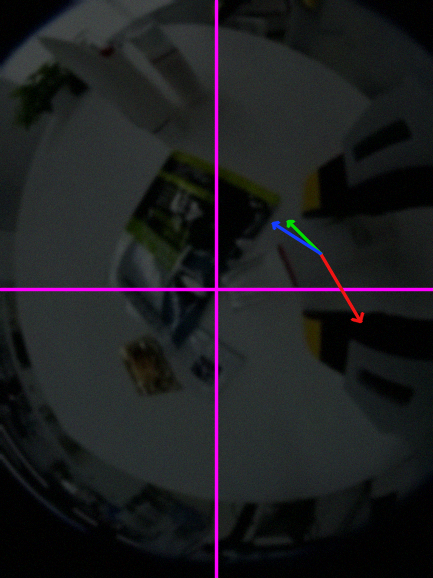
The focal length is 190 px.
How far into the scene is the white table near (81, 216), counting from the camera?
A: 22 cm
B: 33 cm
A
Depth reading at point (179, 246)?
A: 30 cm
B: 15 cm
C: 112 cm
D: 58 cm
B
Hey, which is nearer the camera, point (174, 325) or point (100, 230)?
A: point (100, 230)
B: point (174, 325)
B
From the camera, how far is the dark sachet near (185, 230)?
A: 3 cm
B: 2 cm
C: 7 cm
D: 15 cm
D
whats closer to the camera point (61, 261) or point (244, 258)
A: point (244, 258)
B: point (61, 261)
A
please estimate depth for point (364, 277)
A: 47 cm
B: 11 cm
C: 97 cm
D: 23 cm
B
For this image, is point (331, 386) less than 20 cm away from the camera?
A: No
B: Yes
B
